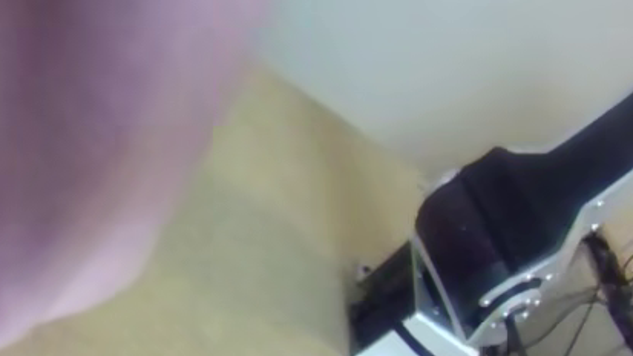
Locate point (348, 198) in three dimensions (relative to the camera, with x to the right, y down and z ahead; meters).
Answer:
(0.027, 0.016, 0.437)

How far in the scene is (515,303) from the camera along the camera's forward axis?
249 millimetres

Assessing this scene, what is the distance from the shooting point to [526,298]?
0.818 ft

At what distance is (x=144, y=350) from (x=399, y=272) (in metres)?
0.161

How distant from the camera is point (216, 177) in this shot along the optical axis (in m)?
0.343

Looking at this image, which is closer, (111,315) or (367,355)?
(111,315)

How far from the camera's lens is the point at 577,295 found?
0.702 metres

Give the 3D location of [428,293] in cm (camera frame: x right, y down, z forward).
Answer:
(6.7, 6.2, 29.6)

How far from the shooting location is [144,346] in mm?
221

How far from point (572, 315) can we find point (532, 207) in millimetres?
539

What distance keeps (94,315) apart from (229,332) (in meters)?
0.073

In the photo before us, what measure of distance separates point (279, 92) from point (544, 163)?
0.292 meters

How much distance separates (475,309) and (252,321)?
0.394 feet

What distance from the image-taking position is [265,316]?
28.5 centimetres

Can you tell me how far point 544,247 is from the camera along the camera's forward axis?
0.240m

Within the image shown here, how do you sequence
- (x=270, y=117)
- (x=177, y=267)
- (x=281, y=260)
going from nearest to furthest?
1. (x=177, y=267)
2. (x=281, y=260)
3. (x=270, y=117)

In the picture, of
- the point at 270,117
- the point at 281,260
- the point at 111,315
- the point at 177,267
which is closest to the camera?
the point at 111,315

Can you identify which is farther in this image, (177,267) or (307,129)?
(307,129)

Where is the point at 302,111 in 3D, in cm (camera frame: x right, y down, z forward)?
(-1.1, -6.2, 49.7)

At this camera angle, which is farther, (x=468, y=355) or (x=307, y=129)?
(x=307, y=129)

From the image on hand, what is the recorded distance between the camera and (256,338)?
270mm

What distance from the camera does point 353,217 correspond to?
1.381 feet

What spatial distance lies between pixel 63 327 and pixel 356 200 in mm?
284
